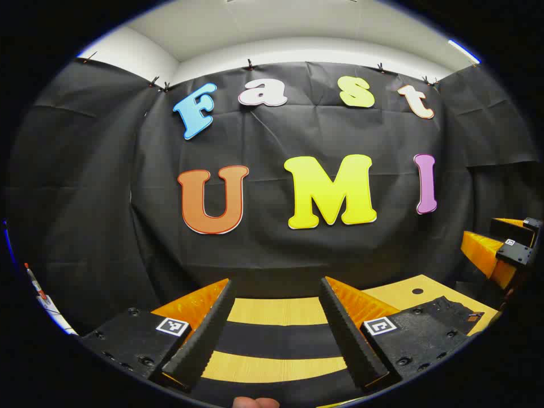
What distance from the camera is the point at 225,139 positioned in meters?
0.71

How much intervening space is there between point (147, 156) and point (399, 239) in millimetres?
1222

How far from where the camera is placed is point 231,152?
2.295 feet

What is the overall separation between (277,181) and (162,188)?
50.7 centimetres

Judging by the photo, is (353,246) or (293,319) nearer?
(293,319)

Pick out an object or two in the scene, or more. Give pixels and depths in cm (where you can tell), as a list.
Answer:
- light wooden table (271, 310): 57.3 cm
- jeans (283, 340)

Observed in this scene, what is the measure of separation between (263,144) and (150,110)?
2.523 feet

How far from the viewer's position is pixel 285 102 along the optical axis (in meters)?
0.71

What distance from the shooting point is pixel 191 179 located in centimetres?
69.9

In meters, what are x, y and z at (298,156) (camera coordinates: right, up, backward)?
(0.102, 0.207, -0.668)

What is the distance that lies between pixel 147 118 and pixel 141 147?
22.6 cm

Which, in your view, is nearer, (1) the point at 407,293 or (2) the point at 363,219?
(1) the point at 407,293

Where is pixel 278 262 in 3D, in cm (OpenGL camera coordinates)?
(2.3, -24.6, -64.5)

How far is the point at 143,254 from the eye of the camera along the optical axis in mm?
674

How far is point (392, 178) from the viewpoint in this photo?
0.62 metres

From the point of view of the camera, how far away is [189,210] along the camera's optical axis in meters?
0.69

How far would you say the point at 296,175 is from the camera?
656 millimetres
